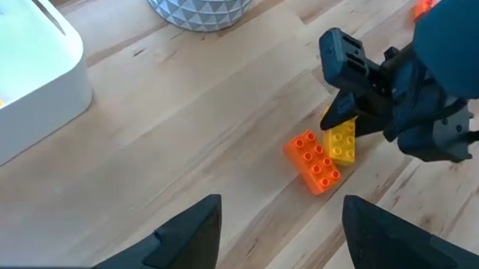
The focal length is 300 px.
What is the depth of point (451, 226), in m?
0.375
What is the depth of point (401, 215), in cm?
35.8
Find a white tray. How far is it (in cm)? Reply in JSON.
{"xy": [20, 53], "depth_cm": 28.2}
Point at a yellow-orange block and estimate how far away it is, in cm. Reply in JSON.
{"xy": [339, 135], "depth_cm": 32.7}
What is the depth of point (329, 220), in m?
0.329
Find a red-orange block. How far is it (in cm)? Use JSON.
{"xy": [304, 150], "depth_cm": 32.4}
